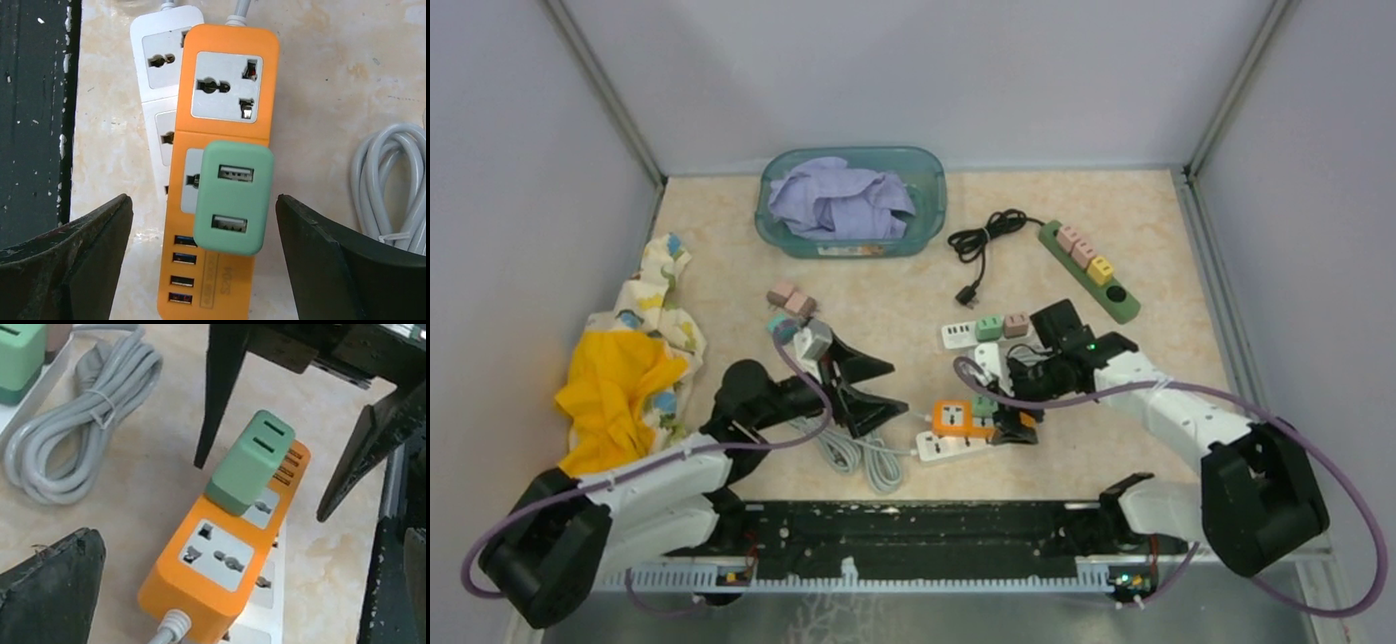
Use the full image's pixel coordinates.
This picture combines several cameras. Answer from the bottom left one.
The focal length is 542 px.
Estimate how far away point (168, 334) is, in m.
0.501
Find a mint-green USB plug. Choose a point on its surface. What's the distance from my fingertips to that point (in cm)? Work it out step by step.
Where the fingertips would meet: pixel (251, 543), depth ≈ 14.9 cm
Mint-green USB plug: pixel (253, 461), depth ≈ 27.6 cm
Ahead = object depth − fingertip depth = 27.6 − 14.9 = 12.7 cm
Right of the fingertips ≈ 0.1 cm
Down from the fingertips ≈ -2.5 cm
Total distance = √(ahead² + right² + down²) = √(12.7² + 0.1² + (-2.5)²) = 12.9 cm
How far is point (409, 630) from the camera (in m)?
0.386
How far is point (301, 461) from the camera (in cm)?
36.3
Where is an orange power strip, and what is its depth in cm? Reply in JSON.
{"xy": [219, 553], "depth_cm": 28.1}
